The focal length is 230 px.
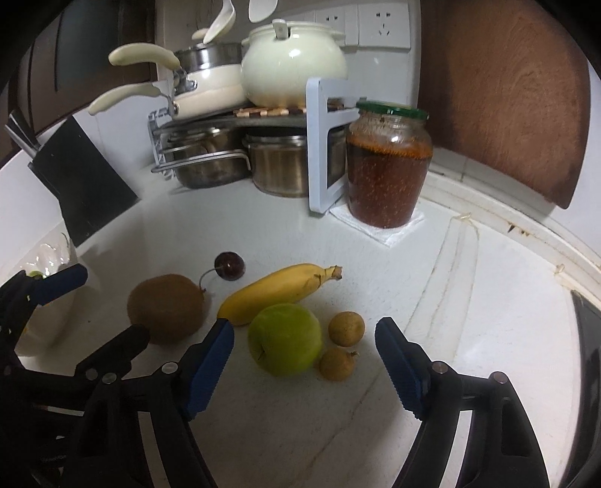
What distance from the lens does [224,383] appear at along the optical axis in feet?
0.461

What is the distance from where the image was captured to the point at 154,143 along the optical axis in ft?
1.207

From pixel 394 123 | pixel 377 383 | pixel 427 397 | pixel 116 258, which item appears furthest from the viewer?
pixel 116 258

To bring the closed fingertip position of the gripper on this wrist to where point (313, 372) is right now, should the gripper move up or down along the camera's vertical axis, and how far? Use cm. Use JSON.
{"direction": "down", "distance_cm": 4.3}

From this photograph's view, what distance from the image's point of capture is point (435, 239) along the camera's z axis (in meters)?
0.255

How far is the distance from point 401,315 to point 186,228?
0.280 metres

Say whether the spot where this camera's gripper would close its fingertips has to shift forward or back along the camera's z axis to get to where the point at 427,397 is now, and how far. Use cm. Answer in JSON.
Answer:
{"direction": "back", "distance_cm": 6.9}

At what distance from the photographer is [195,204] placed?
34.0cm

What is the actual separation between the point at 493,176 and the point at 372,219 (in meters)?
0.221

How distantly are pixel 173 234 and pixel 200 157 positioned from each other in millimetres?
139

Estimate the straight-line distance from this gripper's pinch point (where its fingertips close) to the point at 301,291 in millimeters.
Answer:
53

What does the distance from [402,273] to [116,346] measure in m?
0.237

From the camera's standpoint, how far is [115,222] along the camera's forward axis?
12.85 inches

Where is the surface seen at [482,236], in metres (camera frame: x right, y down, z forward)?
(0.258, -0.031, 0.260)

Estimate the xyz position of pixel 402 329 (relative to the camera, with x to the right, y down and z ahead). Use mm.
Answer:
(79, 58, 170)

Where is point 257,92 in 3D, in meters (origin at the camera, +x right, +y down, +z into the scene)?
(-0.063, -0.225, 0.253)

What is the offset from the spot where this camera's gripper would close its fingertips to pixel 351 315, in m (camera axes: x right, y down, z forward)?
(0.033, 0.004, 0.029)

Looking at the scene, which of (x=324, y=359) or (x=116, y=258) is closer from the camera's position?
(x=324, y=359)

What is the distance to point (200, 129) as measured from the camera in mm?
314

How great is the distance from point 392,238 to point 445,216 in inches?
4.87

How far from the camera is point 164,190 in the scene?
40.3 centimetres

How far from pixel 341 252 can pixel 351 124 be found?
146mm

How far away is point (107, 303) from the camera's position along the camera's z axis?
0.189 meters

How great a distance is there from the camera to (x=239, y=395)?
0.134 metres

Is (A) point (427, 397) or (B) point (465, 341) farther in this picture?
(B) point (465, 341)

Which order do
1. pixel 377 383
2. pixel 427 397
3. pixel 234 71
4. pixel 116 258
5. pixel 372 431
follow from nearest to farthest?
pixel 427 397 → pixel 372 431 → pixel 377 383 → pixel 116 258 → pixel 234 71

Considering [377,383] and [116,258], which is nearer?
[377,383]
